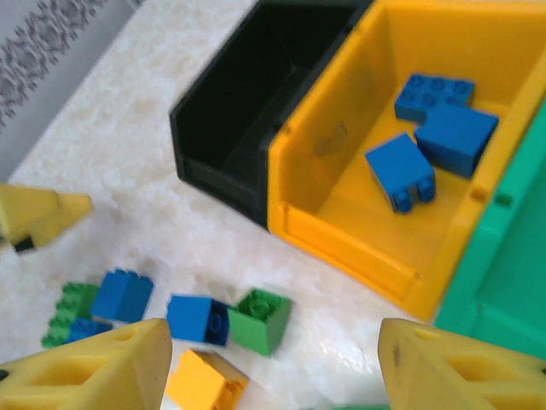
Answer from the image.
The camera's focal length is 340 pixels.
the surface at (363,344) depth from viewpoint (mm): 215
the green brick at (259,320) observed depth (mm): 230
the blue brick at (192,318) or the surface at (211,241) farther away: surface at (211,241)
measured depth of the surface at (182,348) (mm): 270
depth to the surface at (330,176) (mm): 261
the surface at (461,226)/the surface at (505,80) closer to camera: surface at (461,226)
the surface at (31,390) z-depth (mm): 58
